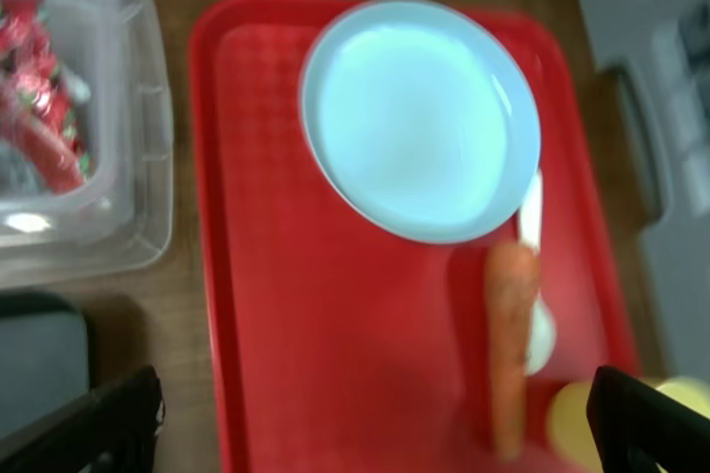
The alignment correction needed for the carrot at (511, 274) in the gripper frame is 9 cm right and 8 cm down.
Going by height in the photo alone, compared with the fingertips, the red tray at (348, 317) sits higher.
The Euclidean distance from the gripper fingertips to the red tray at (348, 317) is 20 cm.
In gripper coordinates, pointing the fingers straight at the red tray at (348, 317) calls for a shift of 2 cm left and 11 cm down.
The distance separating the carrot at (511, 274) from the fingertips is 22 cm.
